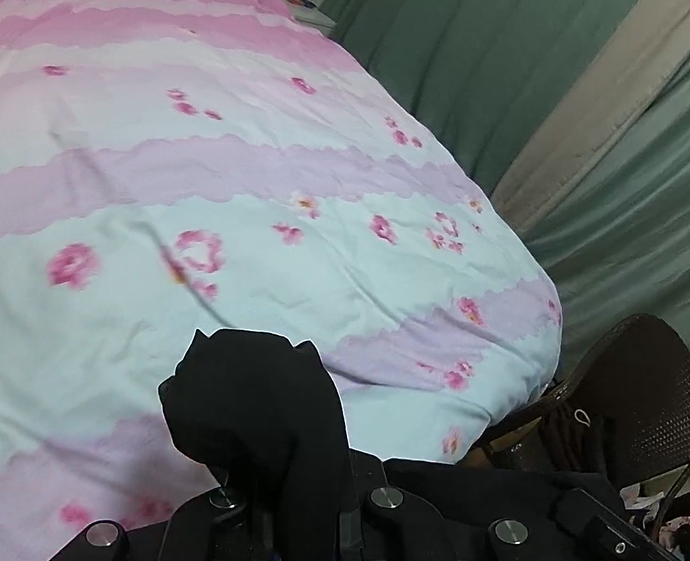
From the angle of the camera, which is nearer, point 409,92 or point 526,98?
point 526,98

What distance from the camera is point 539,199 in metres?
1.675

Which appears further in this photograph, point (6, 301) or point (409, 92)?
point (409, 92)

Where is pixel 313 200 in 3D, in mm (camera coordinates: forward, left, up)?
(710, 55, 142)

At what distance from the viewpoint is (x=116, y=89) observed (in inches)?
22.86

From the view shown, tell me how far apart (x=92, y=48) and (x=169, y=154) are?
386mm

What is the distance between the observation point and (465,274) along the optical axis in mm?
848

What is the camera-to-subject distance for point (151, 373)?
390 mm

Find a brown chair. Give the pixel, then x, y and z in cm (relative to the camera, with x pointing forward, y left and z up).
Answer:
(639,397), at (88.8, -84.5, -29.9)

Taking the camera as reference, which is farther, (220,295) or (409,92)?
(409,92)

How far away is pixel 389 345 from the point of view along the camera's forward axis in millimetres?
614

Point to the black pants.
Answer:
(255, 397)

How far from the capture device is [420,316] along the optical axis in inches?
27.16

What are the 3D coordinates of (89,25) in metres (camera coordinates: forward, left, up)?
(0.666, 0.566, 0.619)

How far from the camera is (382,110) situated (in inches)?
41.62

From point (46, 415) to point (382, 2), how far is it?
7.581 feet

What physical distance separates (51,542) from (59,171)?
472 mm

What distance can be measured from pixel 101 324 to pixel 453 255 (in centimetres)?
70.1

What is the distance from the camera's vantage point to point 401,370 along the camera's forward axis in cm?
58.8
